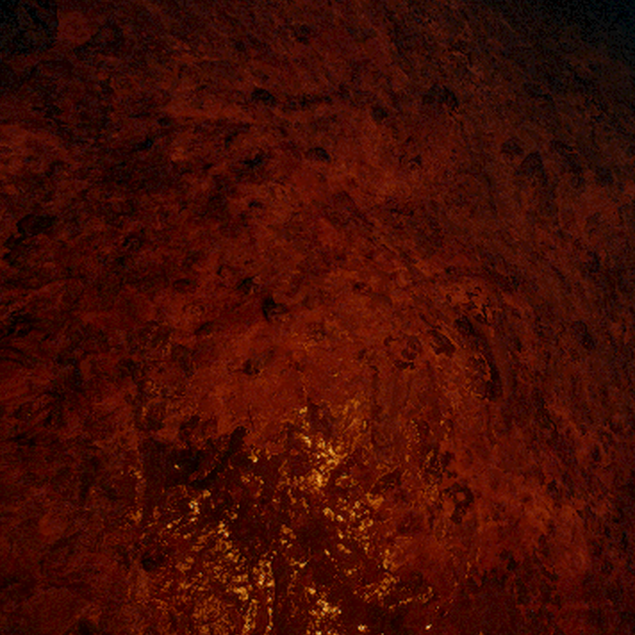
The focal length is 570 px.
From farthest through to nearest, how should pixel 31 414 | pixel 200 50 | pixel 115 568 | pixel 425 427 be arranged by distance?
pixel 200 50
pixel 425 427
pixel 31 414
pixel 115 568

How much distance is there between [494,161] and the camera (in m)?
3.55

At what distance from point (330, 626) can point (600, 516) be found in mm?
1467

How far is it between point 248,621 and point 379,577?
0.47 metres

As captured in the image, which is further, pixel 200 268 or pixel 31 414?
pixel 200 268

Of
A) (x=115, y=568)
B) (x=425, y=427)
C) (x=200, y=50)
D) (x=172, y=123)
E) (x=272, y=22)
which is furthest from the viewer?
(x=272, y=22)

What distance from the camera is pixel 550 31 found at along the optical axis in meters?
4.36

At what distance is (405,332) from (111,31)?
1933 millimetres

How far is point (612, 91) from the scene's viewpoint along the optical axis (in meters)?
4.11

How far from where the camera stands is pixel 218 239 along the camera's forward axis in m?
2.57

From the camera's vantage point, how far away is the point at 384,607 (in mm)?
1911

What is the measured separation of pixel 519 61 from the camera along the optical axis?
13.3 feet

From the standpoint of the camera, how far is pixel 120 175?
2.65 metres

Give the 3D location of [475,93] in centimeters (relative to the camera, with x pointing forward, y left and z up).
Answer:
(372, -101, 137)

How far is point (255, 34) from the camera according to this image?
3393mm

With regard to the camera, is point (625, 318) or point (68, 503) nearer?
point (68, 503)

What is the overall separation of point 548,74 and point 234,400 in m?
3.32

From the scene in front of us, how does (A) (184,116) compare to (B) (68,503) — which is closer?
(B) (68,503)

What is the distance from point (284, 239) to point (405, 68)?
1646mm

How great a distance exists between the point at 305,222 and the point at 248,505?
4.37 ft

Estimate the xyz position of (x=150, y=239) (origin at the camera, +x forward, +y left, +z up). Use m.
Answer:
(2.47, 0.64, 0.28)

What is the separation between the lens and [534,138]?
12.2 feet

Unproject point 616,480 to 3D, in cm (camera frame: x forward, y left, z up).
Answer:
(268, -155, -84)
